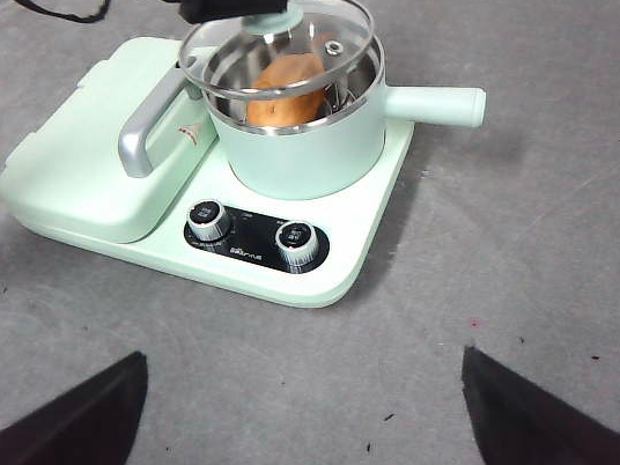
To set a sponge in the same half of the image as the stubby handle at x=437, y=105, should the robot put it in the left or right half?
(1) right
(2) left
(1)
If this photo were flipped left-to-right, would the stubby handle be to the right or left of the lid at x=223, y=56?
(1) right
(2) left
(2)
